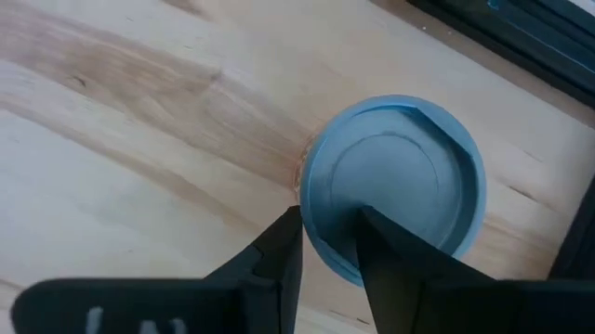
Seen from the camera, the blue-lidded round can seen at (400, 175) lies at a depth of 4 in.
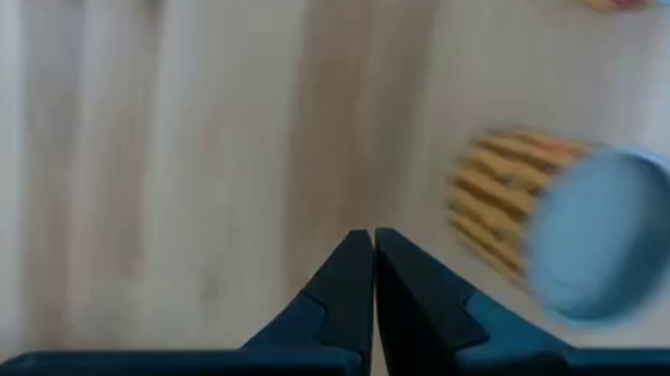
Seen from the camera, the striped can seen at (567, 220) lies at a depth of 6 in.
